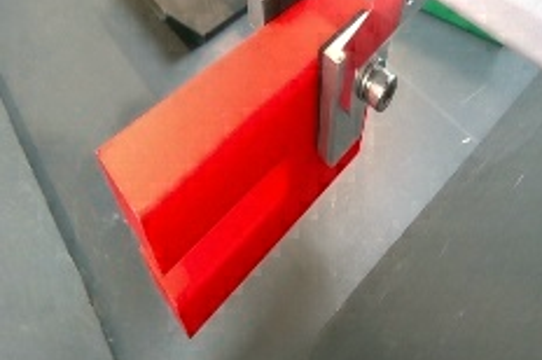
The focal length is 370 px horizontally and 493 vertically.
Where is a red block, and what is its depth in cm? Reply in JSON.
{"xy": [213, 176], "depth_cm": 10.4}
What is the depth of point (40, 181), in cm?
25.7
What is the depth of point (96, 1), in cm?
34.6
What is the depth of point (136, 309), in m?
0.215
